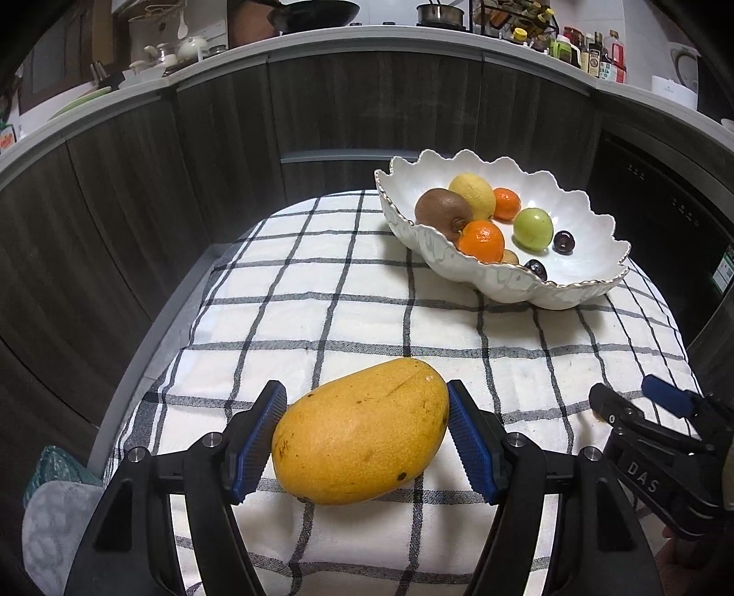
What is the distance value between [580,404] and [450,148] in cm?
77.0

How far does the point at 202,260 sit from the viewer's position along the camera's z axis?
1007 mm

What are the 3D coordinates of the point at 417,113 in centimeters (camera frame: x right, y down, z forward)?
(14.9, -55.2, 63.1)

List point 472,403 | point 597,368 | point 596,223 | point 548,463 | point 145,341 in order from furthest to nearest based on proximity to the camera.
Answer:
point 145,341 → point 596,223 → point 597,368 → point 472,403 → point 548,463

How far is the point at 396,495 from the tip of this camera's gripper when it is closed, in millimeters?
70

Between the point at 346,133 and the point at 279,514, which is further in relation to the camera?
the point at 346,133

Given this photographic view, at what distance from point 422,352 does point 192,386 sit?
17.4 centimetres

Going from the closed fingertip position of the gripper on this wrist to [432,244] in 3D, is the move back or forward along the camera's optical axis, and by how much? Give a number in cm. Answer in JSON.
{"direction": "forward", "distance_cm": 6.2}

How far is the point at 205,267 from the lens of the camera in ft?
3.395

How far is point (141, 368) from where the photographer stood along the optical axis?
697mm

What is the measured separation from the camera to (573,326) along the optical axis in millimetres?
213

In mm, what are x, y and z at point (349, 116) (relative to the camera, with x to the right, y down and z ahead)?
(-40, -554, 661)

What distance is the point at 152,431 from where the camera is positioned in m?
0.149

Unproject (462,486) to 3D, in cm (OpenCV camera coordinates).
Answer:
(5.7, 10.0, 13.3)

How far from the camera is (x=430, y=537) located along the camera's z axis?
0.113 meters

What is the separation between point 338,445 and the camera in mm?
83

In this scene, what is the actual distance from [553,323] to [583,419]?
0.096m

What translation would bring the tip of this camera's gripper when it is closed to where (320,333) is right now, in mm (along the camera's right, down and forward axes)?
(-33, -18, 84)

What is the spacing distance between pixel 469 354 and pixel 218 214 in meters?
1.057

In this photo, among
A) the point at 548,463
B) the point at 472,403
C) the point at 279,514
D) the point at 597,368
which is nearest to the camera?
the point at 548,463

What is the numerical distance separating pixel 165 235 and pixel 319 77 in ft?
2.308

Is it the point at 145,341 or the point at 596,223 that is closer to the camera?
the point at 596,223

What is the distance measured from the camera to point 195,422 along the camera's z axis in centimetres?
15.9

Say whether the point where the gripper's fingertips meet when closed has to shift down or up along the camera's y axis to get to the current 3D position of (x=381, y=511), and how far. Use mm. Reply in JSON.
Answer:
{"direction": "down", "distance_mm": 74}

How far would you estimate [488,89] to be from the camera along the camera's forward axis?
532 mm

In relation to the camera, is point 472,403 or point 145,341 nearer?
point 472,403

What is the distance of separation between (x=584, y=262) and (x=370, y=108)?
0.682m
